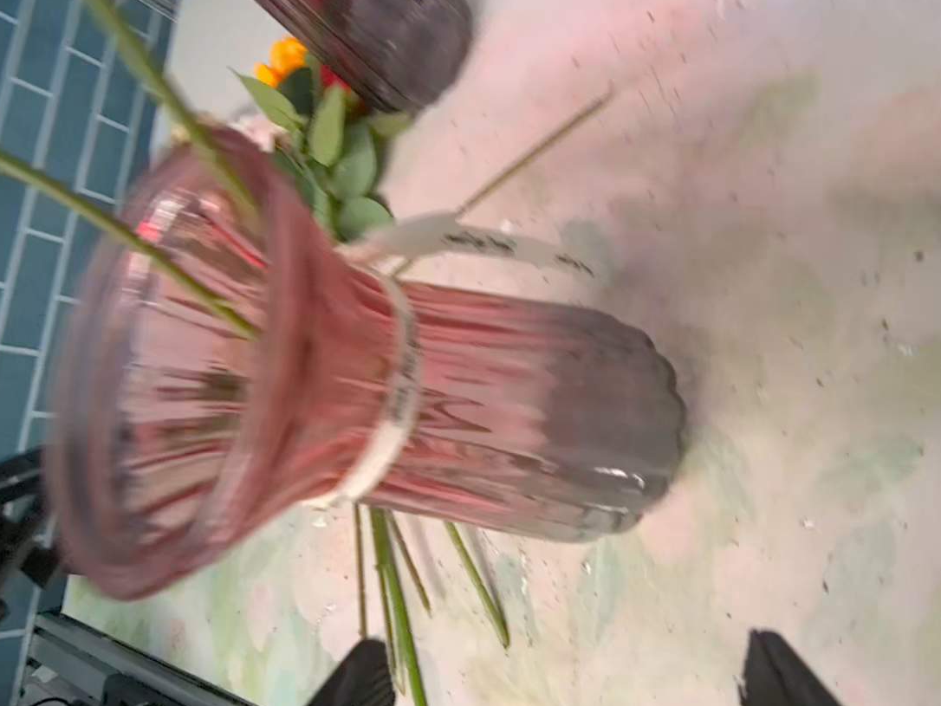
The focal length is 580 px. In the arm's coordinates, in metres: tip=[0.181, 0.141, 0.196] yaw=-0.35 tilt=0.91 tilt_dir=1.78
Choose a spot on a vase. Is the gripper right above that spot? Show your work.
Vase: pixel (343, 365)
Where the gripper would land: (809, 562)
Error right in the picture ≈ -0.055 m
Error up in the picture ≈ 0.052 m
Picture right, in the arm's axes = (cos(yaw), sin(yaw)) = (cos(-0.35), sin(-0.35)) = (0.939, -0.343)
Picture up, in the arm's axes = (-sin(yaw), cos(yaw)) = (0.343, 0.939)
Move = error right · picture right + error up · picture up = -0.055 · (0.939, -0.343) + 0.052 · (0.343, 0.939) = (-0.034, 0.068) m
Goal = tip + move = (0.181, 0.141) + (-0.034, 0.068) = (0.147, 0.209) m
Length of the move = √((-0.034)² + 0.068²) = 0.076 m
Lined up (within 0.02 m)? 0.076 ≥ 0.02, so no
